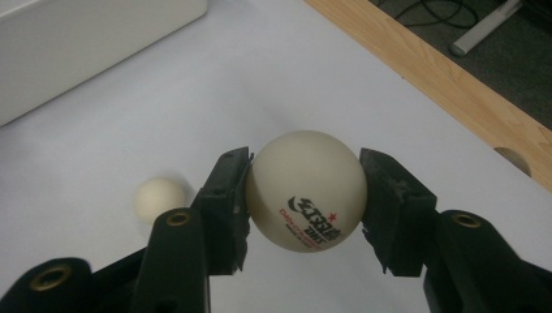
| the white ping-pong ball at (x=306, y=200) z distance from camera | 0.083 m |
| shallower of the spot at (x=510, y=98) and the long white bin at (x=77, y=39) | the long white bin at (x=77, y=39) |
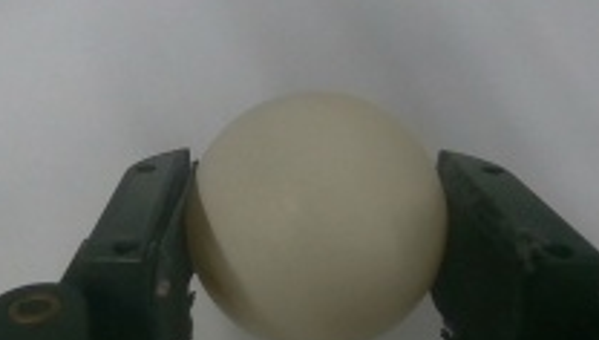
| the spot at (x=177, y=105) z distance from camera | 0.174 m |
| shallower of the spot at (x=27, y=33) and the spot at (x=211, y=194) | the spot at (x=211, y=194) |
